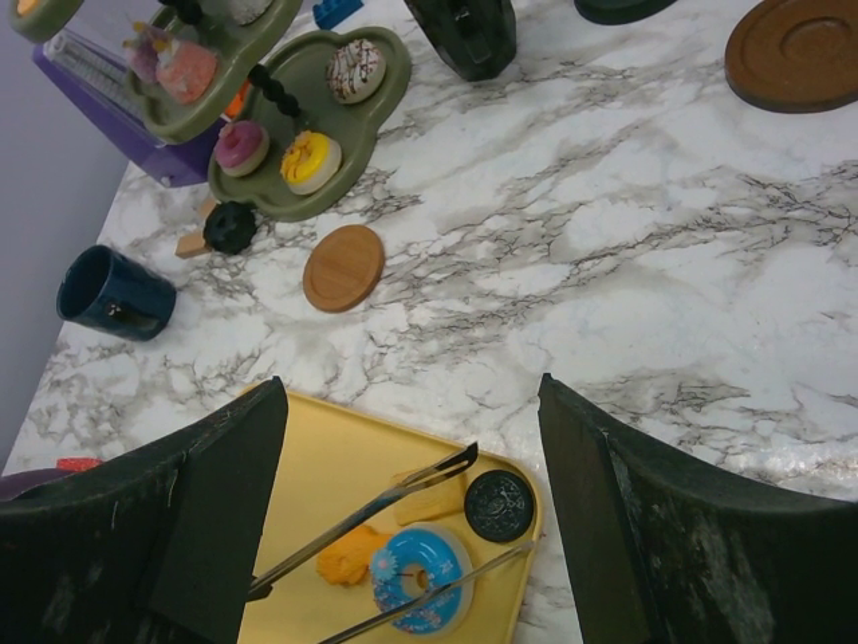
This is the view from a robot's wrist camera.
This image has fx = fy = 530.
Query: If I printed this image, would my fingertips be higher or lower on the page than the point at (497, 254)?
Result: Lower.
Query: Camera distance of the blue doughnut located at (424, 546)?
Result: Around 337 mm.
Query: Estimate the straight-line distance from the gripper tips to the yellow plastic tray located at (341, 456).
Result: Around 298 mm.
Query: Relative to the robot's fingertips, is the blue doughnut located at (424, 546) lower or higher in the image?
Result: Lower.
